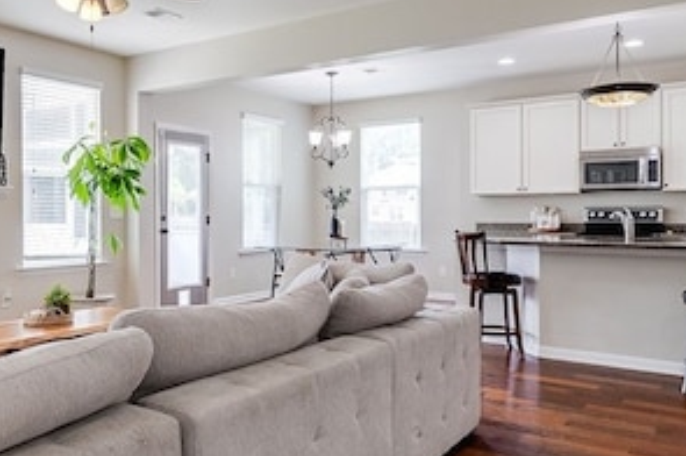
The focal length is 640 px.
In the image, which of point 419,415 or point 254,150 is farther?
point 254,150

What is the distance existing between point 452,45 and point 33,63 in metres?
3.43

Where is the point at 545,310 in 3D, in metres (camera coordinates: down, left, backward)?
(0.67, -1.56, -5.52)

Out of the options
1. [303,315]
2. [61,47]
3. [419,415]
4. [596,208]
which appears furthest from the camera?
[596,208]

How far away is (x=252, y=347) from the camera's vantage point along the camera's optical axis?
2.00m

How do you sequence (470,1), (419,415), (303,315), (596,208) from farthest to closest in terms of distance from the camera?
(596,208) → (470,1) → (419,415) → (303,315)

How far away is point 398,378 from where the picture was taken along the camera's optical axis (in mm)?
2600

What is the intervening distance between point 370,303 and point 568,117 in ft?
18.5

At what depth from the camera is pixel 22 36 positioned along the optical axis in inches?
200

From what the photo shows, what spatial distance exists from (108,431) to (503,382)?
146 inches

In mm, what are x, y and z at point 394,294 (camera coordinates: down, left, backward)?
(292, -199, -2894)

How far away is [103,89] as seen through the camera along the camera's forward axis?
5.85 meters

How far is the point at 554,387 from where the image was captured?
4.56 metres

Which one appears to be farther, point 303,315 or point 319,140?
point 319,140

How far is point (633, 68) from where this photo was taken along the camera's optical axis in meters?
7.43

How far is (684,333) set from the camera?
5041 millimetres

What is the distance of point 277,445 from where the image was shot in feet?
6.02

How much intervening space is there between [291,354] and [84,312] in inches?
109

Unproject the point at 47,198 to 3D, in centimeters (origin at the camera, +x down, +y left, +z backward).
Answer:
(-26, 264, -537)

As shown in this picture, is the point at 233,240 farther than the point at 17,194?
Yes

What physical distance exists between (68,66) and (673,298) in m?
5.20

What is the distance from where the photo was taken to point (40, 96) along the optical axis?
17.4 ft

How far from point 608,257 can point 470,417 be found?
2.42 m
